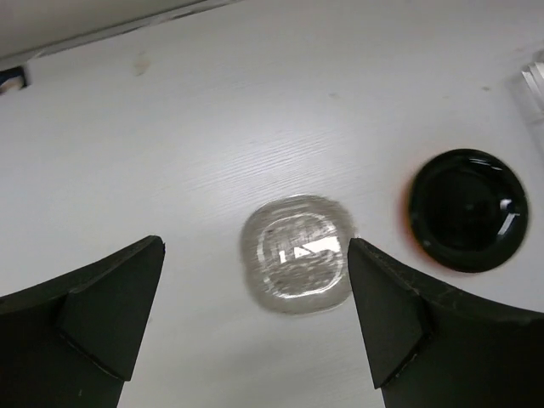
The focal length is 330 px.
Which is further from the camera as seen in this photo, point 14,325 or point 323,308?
point 323,308

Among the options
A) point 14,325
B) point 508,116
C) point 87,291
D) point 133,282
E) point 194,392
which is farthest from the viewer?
point 508,116

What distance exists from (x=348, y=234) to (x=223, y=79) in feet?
0.861

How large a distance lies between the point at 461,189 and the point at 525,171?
0.331ft

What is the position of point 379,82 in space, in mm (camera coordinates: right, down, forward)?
(153, -167, 444)

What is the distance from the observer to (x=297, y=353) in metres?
0.409

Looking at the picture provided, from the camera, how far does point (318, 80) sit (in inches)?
17.53

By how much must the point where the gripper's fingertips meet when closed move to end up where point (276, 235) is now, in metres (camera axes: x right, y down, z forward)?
(0.019, 0.018, 0.273)

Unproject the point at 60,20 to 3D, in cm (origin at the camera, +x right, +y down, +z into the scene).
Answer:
(-27.2, -24.8, 43.9)

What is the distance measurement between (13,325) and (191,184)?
1.229ft

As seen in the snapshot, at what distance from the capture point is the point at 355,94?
1.453ft

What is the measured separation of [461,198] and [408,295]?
0.386m

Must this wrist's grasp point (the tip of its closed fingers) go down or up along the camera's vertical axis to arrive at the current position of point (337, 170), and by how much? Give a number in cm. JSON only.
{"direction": "up", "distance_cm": 6.4}

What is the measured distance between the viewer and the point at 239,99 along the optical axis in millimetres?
443

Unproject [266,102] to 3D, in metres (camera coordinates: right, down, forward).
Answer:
(0.001, -0.139, 0.443)

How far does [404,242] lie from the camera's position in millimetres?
422

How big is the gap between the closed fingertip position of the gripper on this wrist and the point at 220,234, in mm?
281

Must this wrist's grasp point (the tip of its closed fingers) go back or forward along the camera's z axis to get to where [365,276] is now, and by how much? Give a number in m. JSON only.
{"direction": "back", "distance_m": 0.028}

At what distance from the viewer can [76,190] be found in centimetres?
43.3

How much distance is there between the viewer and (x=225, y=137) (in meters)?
0.438

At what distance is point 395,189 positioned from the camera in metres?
0.429

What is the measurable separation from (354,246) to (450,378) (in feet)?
0.241

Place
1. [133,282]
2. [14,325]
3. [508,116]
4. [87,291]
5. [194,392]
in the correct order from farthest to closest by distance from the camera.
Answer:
[508,116]
[194,392]
[133,282]
[87,291]
[14,325]

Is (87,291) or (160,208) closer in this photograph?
(87,291)

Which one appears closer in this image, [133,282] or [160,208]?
[133,282]

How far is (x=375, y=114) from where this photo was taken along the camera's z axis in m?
0.440

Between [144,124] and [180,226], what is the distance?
0.145 metres
